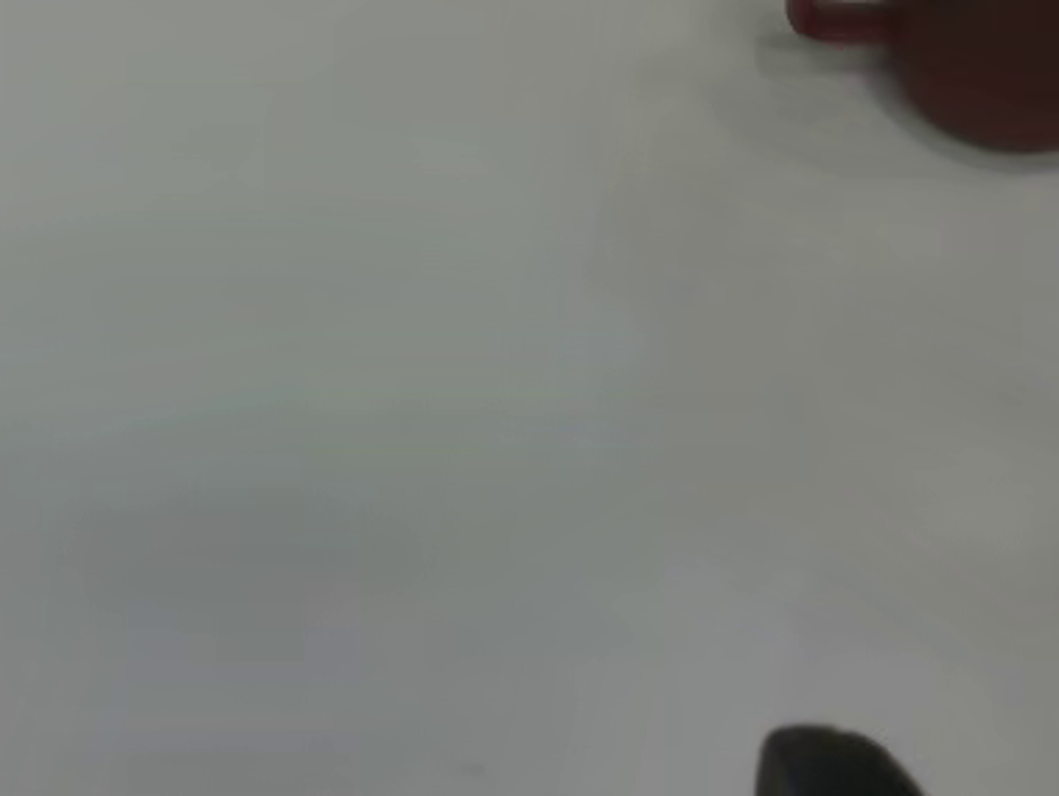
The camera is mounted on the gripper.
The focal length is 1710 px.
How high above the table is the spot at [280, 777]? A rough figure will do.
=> around 0 in
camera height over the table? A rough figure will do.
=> around 18 in
